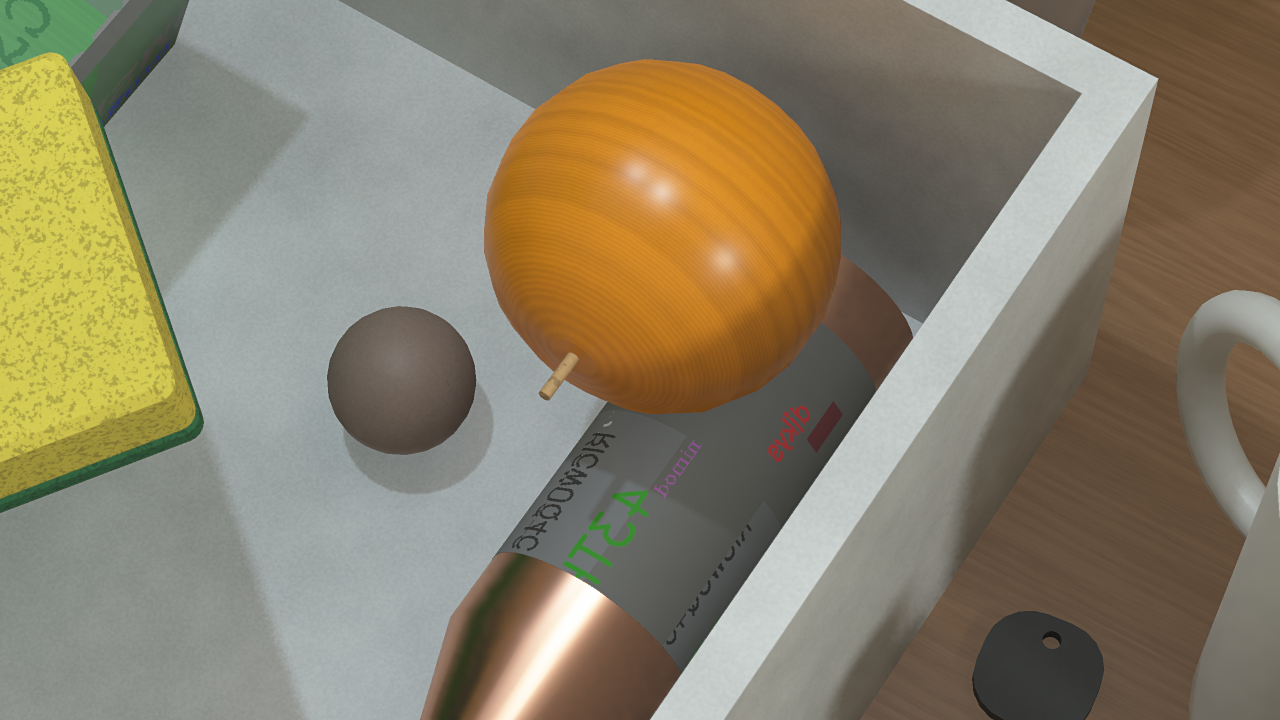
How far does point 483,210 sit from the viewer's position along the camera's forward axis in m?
0.66

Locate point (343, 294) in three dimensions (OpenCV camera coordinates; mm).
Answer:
(-66, -15, 653)

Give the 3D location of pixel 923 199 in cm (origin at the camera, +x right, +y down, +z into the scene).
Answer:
(5.8, -3.3, 60.1)

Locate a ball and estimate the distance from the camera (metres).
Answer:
[401, 380], 0.610 metres

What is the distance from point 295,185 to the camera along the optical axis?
26.24 inches

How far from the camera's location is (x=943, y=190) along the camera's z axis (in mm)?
593

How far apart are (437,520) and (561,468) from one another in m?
0.04

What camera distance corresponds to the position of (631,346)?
1.779 ft

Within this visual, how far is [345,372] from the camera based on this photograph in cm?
61.4

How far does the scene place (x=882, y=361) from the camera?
60.5 cm

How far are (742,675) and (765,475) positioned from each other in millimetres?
105

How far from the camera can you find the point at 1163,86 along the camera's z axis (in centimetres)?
67.6

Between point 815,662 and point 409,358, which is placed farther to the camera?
point 409,358

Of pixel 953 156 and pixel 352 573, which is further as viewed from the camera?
pixel 352 573

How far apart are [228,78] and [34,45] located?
100 mm

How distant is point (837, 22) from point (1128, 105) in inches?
2.48

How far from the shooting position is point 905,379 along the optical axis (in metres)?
0.51

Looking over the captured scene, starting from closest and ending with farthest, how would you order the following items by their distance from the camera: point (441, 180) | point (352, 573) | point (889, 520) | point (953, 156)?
point (889, 520) → point (953, 156) → point (352, 573) → point (441, 180)
